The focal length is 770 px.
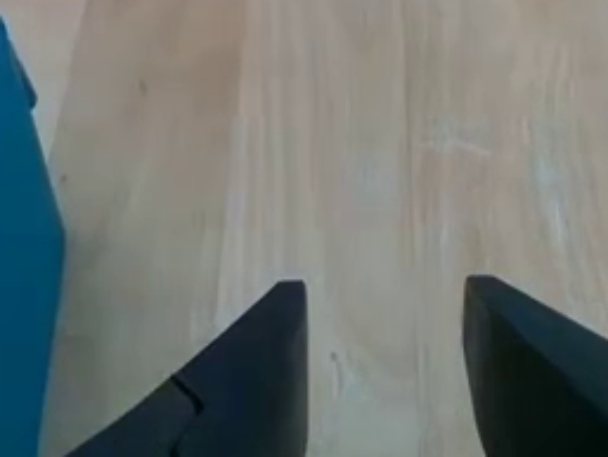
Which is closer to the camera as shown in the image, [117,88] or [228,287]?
[228,287]

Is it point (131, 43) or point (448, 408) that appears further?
point (131, 43)

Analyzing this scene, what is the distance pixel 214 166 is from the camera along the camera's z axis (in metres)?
0.20

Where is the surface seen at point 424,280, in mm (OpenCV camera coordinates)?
(29, 12, 185)

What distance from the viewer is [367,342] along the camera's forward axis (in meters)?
0.18

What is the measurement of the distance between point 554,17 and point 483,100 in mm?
39

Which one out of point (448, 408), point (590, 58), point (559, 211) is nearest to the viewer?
point (448, 408)

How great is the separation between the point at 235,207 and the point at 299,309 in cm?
10.1

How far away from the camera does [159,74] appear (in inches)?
8.46

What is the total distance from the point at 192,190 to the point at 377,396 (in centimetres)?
6.9

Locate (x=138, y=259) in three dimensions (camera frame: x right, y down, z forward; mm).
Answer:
(-41, 7, 189)

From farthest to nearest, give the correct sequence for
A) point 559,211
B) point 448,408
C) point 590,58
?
1. point 590,58
2. point 559,211
3. point 448,408

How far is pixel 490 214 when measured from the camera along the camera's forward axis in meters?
0.19

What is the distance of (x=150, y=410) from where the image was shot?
0.228 feet

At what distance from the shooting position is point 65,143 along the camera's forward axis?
0.672ft

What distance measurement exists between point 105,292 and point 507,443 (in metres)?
0.12

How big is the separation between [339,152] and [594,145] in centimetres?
6.8

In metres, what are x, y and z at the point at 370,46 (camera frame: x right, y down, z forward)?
(0.019, -0.053, 0.218)

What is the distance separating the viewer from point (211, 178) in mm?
199

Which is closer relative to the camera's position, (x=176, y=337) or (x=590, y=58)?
(x=176, y=337)

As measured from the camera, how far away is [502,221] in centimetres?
19.2

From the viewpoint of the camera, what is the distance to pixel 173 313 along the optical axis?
0.18 m

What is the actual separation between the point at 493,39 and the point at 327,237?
3.16 inches
